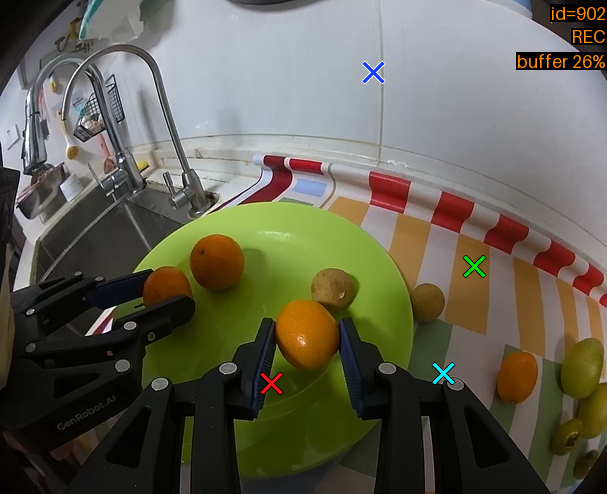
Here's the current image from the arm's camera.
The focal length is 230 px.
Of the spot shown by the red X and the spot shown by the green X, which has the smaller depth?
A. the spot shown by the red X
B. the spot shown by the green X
A
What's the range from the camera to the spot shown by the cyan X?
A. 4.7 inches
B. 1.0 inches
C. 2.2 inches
A
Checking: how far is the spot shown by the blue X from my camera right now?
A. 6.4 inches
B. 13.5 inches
A
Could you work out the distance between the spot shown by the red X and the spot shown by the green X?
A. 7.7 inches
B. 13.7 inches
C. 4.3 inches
A
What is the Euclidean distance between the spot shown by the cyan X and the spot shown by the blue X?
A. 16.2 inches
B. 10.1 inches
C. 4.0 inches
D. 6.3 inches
B
